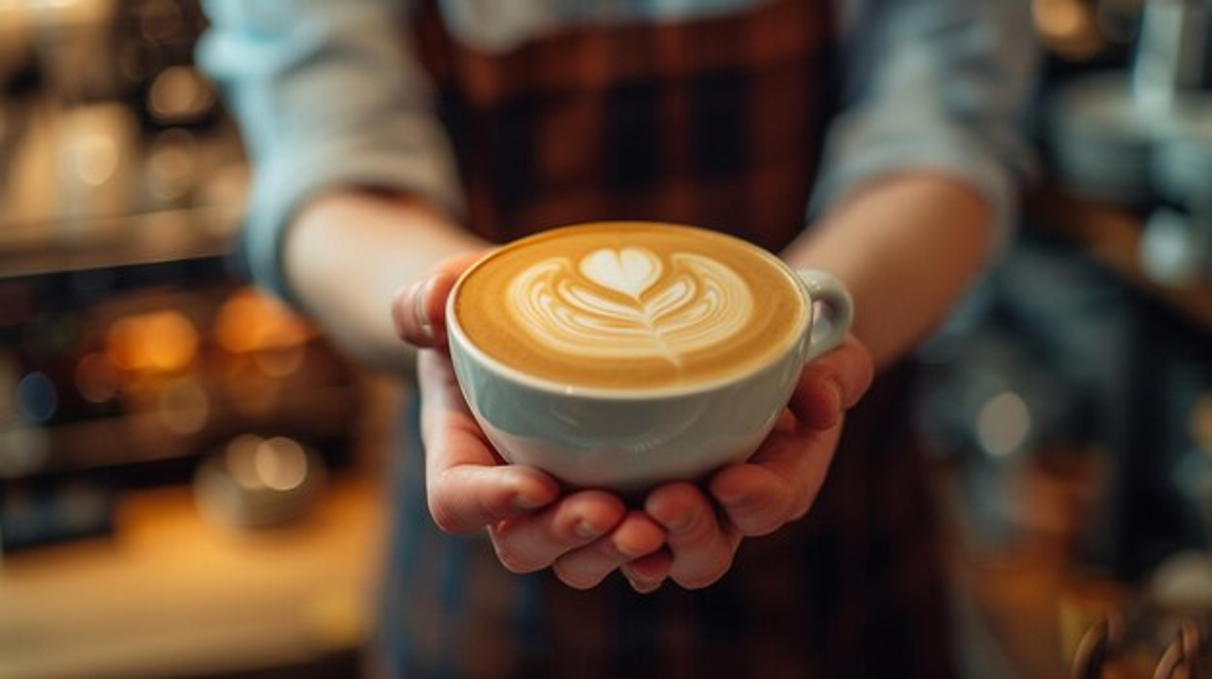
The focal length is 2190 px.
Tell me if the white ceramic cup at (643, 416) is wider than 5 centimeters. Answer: Yes
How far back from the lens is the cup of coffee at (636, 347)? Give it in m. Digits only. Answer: 0.650
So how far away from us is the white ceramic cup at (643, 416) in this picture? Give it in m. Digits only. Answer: 0.631
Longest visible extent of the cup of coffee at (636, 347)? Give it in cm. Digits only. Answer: 11.9
